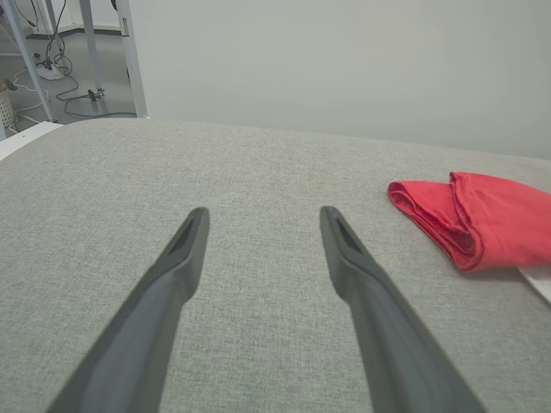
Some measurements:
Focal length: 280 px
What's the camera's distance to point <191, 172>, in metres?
Roughly 0.289 metres
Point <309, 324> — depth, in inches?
Roughly 7.2 inches
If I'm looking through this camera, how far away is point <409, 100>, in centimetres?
Roughly 58.6 centimetres
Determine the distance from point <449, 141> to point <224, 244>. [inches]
Roughly 24.3 inches
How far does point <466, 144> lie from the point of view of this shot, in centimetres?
Roughly 63.6 centimetres
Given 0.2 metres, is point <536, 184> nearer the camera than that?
No
